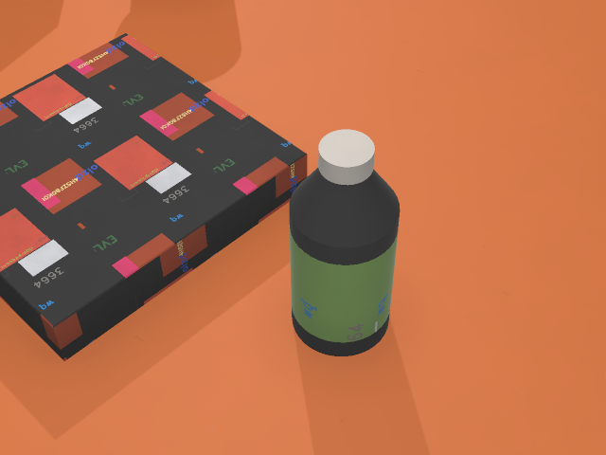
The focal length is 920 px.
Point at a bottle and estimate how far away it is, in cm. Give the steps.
Position in the image: (343, 248)
Edges: (290, 242), (396, 242)
Size in pixels = 396 - 290 = 106 px
Physical size ≈ 6.0 cm
Distance from the camera = focal length * physical size / size in pixels = 920 * 6.0 / 106 = 52.1 cm
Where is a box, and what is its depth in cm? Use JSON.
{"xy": [124, 188], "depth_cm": 62.9}
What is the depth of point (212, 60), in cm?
78.6
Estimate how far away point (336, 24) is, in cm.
82.1
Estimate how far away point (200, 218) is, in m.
0.609
